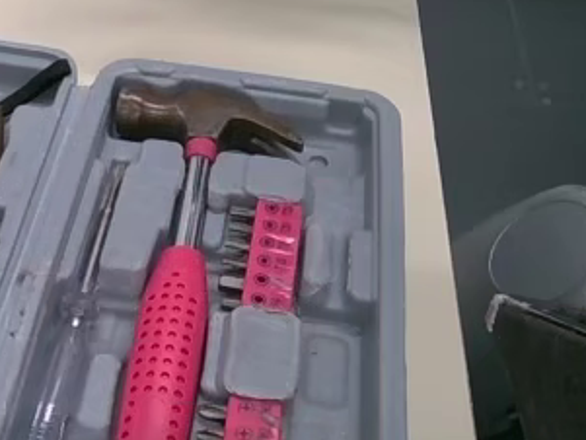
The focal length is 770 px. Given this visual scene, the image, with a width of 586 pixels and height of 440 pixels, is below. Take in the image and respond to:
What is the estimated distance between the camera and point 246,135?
0.969ft

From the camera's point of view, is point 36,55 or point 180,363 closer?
point 180,363

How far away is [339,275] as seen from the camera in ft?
0.866

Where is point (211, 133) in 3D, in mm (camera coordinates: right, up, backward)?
(-31, 32, -287)

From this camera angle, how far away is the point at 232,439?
214mm

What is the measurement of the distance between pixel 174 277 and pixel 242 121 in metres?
0.076

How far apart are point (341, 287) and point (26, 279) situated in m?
0.103

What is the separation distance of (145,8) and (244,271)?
0.164 m

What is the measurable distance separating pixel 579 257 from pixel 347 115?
0.450ft

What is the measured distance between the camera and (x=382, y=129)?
297 mm

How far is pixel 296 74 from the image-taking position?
341mm

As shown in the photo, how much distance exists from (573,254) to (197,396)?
217mm

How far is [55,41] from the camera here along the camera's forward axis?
0.335 m

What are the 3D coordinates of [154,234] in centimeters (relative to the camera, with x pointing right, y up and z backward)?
(-4.7, -0.5, -25.5)

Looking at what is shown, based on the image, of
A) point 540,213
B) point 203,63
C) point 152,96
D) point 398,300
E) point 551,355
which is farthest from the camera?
point 540,213

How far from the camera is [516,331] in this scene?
0.332ft

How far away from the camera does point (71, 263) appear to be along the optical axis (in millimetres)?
243

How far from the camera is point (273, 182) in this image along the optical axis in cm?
27.6

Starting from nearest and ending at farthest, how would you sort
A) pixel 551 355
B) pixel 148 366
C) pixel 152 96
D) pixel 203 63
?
pixel 551 355 < pixel 148 366 < pixel 152 96 < pixel 203 63

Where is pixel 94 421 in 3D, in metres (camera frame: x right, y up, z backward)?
(-0.057, -0.059, -0.216)

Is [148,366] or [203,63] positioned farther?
[203,63]

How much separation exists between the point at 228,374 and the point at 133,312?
0.041 metres
